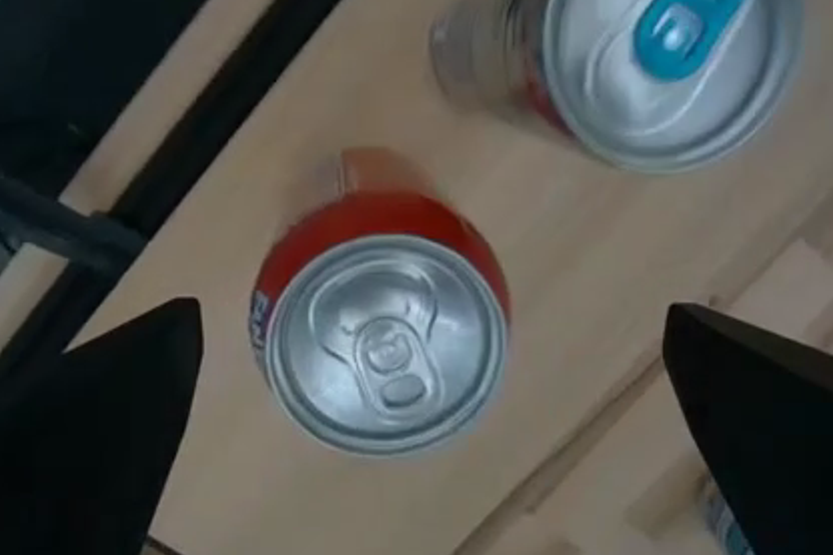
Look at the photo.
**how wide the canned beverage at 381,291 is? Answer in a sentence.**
The breadth of the canned beverage at 381,291 is about 6.1 cm.

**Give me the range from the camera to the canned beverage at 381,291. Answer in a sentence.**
The camera's distance to the canned beverage at 381,291 comes out to 14.1 cm.

